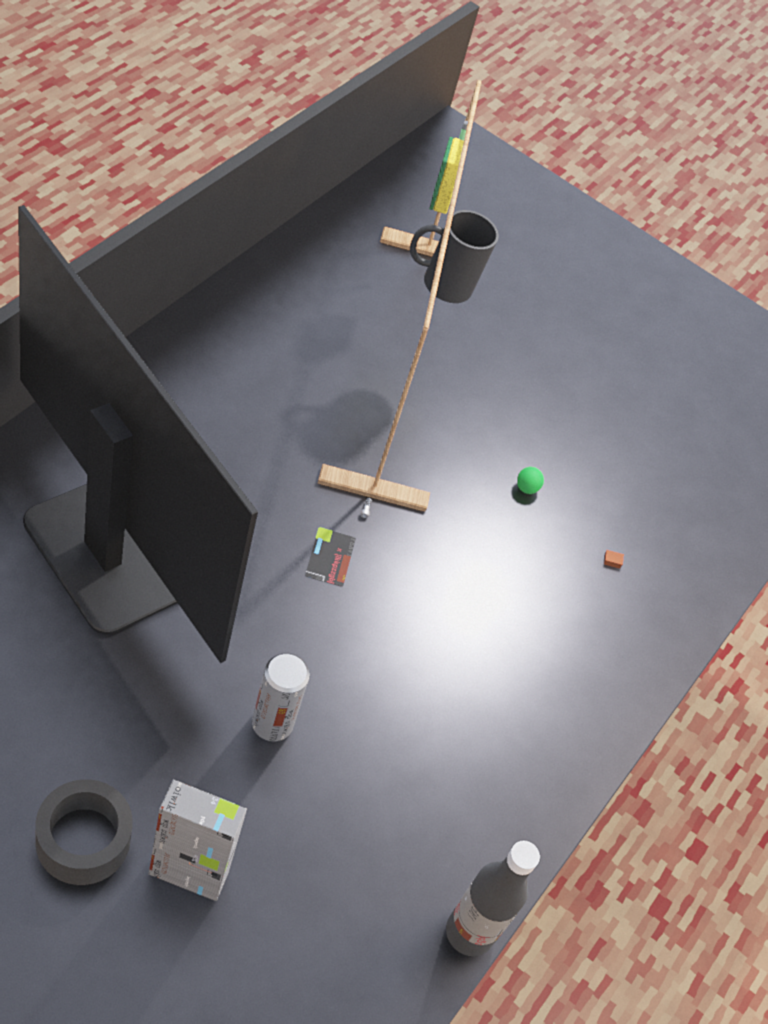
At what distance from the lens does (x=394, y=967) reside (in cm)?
158.5

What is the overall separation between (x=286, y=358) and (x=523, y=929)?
1234mm

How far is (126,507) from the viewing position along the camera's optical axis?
1716 mm

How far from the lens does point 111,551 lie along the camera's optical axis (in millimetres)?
1775

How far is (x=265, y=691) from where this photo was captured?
5.377ft

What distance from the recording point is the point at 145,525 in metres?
1.692

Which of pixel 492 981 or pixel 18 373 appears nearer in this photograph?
pixel 18 373

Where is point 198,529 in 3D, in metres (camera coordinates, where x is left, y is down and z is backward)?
(0.209, 0.020, -1.559)

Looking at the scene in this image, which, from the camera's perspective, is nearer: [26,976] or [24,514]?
[26,976]

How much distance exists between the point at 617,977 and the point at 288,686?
133.3 cm

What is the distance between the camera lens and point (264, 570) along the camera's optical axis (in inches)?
73.54

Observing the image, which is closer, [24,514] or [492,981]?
[24,514]

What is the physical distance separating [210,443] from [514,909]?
810mm

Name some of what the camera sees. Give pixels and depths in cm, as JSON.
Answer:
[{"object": "ball", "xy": [530, 480], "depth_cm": 201.0}, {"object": "bottle", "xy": [492, 901], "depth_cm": 149.6}]

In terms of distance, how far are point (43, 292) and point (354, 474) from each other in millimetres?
529

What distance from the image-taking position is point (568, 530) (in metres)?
2.014

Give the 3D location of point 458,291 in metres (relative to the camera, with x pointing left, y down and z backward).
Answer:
(-0.104, -0.308, -1.934)

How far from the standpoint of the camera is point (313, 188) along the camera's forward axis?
2.288 meters
